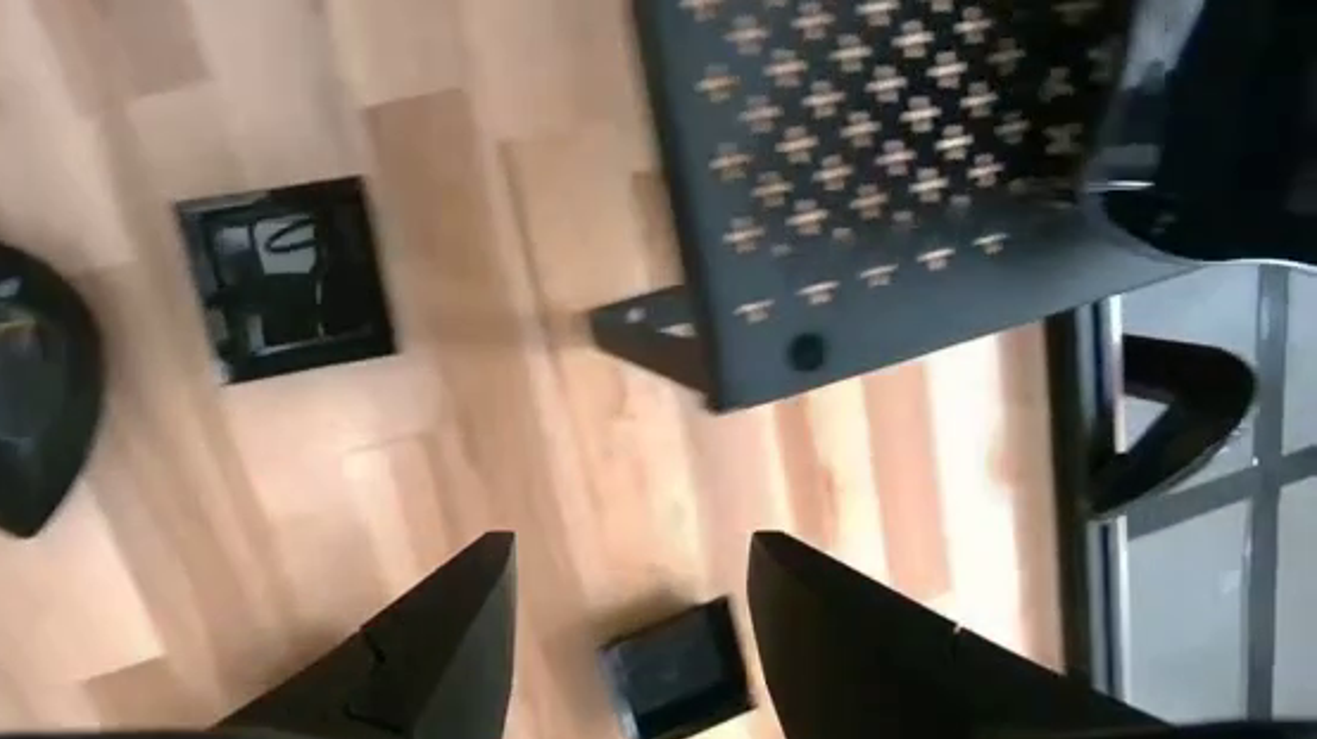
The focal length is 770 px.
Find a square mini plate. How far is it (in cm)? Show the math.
Pixel: (279, 241)
Endpoints: (270, 190), (303, 368)
Size in the image = √((303 - 270)² + (368 - 190)²) = 181 px
True size ≈ 6.1 cm
Depth = focal length × true size / size in the image = 770 × 6.1 / 181 = 26.0 cm
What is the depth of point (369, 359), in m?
0.27
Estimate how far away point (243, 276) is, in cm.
26.0
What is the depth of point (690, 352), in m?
0.19
